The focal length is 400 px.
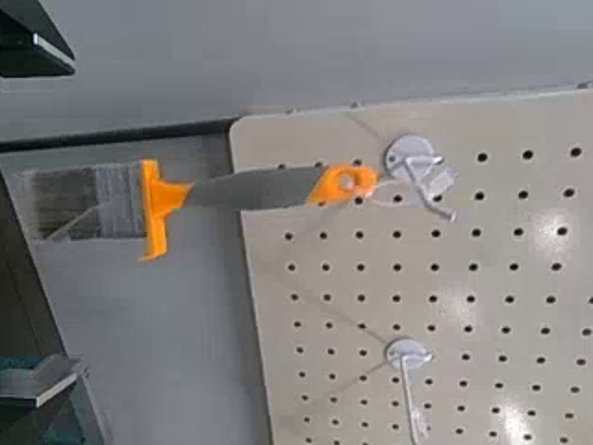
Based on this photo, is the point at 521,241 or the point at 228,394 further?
the point at 228,394

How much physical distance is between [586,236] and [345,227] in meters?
0.171

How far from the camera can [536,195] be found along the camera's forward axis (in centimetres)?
29.5

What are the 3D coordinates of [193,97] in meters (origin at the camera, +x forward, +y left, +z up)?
(0.330, 0.086, 0.104)

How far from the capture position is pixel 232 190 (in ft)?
0.845

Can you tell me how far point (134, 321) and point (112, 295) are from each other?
0.124ft

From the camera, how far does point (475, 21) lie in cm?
28.5

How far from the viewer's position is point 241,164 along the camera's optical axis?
318 mm

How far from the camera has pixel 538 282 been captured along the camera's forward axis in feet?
1.044

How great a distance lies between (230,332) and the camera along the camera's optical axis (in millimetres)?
417

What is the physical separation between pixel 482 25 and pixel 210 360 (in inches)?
15.56

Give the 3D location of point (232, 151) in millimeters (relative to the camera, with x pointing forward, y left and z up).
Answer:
(315, 51, 56)

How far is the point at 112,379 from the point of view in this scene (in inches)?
18.65

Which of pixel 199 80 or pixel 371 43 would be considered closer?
pixel 371 43

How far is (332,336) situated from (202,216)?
162mm

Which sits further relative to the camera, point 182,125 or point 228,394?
point 228,394

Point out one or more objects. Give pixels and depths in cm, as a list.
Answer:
- brush [201,191]: 26.3 cm

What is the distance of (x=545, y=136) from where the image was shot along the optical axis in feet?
0.918
